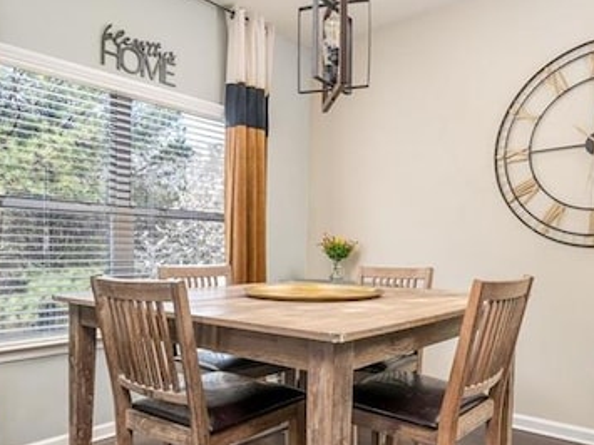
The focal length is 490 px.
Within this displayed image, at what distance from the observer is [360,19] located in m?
3.78

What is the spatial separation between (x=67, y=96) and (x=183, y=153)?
0.82 metres

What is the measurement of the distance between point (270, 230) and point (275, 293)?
6.23ft

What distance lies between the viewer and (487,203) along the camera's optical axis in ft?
10.6

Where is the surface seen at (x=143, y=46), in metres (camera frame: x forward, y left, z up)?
(3.10, 0.95, 1.09)

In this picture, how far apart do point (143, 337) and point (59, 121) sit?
1.79m

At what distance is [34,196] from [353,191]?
227 cm

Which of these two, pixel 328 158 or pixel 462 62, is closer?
pixel 462 62

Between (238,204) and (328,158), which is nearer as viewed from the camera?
(238,204)

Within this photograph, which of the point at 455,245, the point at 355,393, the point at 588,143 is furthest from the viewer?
the point at 455,245

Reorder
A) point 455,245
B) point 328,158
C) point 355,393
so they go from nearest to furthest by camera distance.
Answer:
point 355,393
point 455,245
point 328,158

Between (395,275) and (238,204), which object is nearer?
(395,275)

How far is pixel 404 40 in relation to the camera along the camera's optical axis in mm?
3708

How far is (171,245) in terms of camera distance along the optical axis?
331 centimetres

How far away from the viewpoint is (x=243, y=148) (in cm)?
349

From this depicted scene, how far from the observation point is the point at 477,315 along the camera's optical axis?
1.40 meters

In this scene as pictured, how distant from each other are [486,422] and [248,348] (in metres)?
0.92

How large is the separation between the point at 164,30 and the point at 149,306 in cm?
237

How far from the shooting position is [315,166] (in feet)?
13.9

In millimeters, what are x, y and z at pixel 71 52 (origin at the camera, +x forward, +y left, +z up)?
(2761, 1242, 930)

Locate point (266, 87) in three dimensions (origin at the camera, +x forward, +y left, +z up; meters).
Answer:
(3.69, 0.22, 1.00)

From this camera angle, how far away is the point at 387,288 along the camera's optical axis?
2502 millimetres

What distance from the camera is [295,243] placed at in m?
4.11
